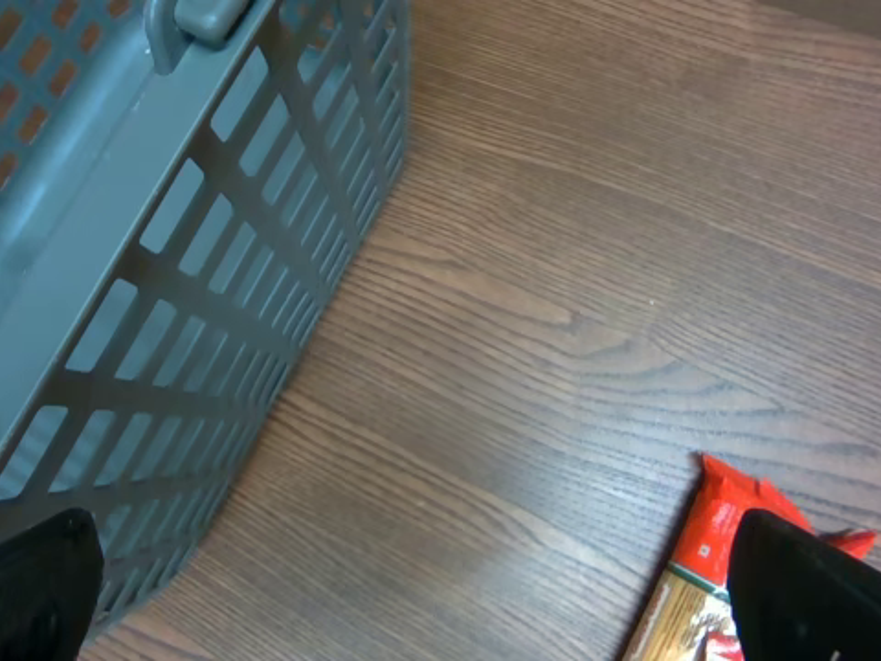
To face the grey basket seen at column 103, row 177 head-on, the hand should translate 59 millimeters to the left and 48 millimeters up.
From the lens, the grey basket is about 117 millimeters away.
